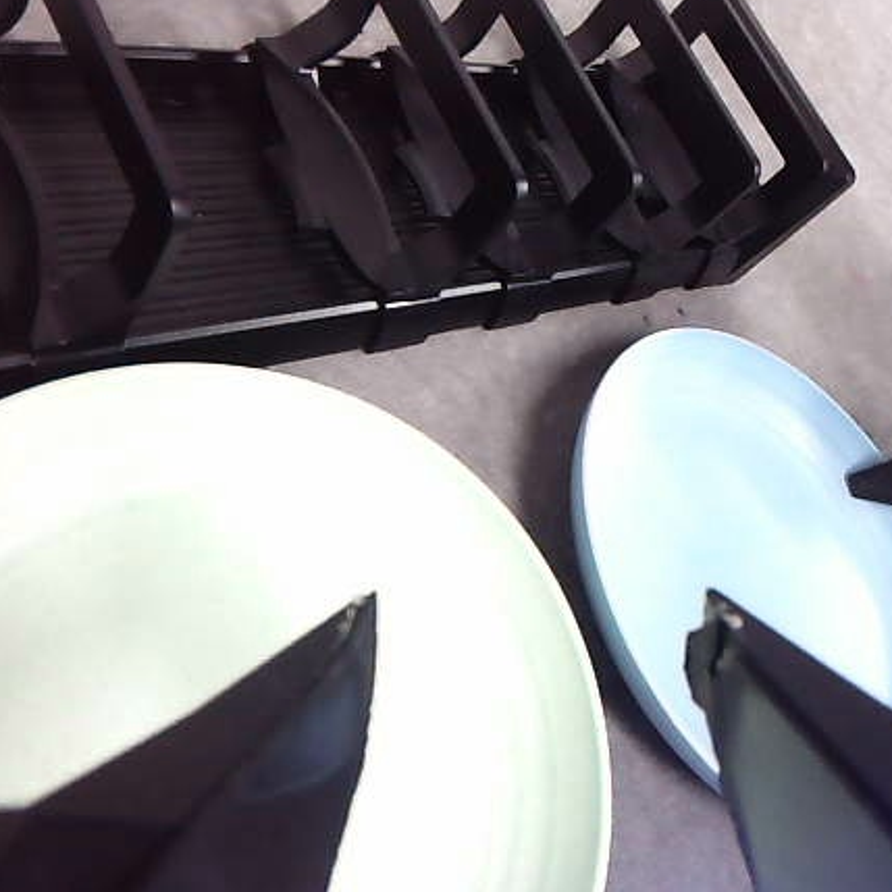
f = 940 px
gap fingertips the dark rack at 82,202 (inches): 8.8
end effector advance needed to reach the blue plate at 716,454 (inches): 10.0
left or right from the fingertips to the blue plate at 716,454: right
